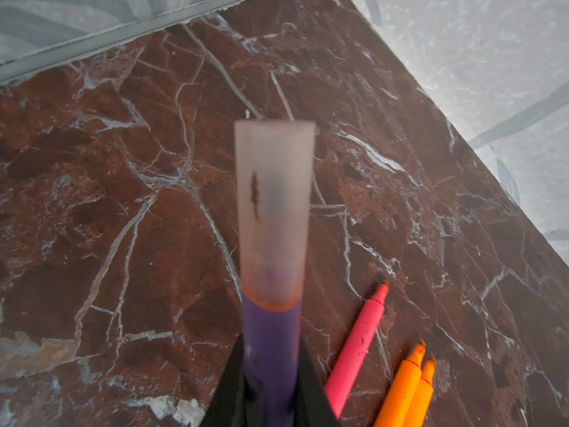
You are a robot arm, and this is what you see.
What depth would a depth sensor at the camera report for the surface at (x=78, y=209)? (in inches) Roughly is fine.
5 inches.

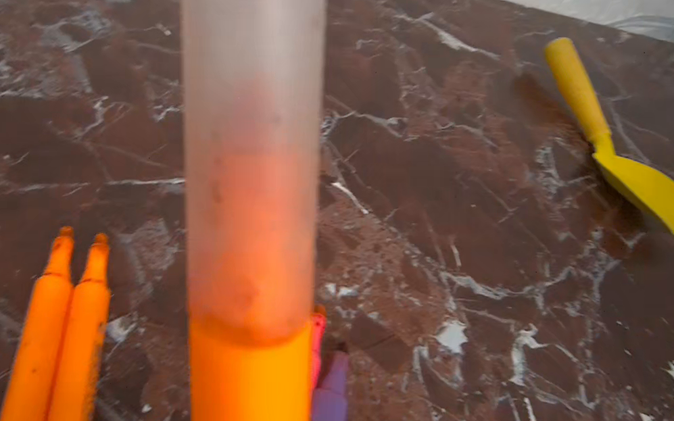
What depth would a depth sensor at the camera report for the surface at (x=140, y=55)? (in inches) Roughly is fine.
11 inches.

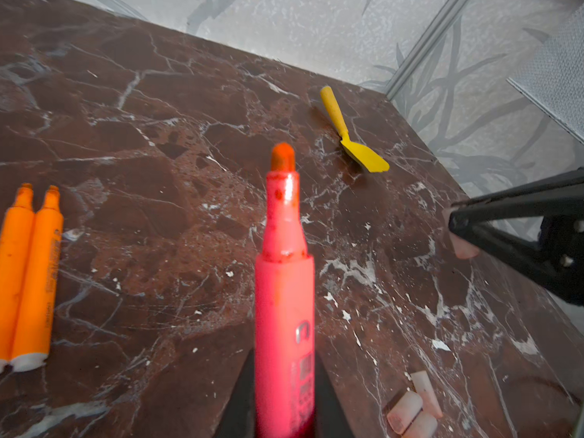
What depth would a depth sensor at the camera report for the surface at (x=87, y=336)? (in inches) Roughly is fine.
7 inches.

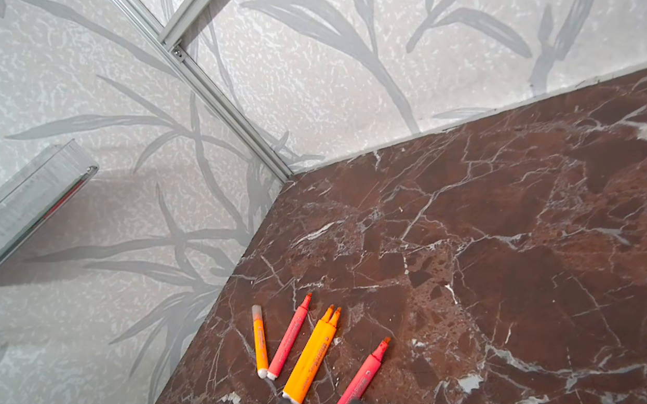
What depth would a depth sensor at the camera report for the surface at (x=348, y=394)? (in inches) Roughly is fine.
14 inches.

